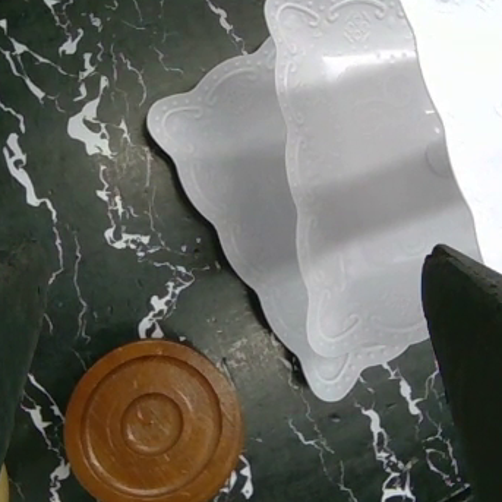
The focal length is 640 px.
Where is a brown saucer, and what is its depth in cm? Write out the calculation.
Location: (151, 423)
Opposite edges: (65, 428), (242, 428)
Apparent span = 242 − 65 = 177 px
Actual span ≈ 11.5 cm
Depth = focal length × actual span ÷ apparent span = 640 × 11.5 ÷ 177 = 41.6 cm
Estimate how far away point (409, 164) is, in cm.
34.7
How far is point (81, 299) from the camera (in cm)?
43.6
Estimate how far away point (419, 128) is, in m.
0.352
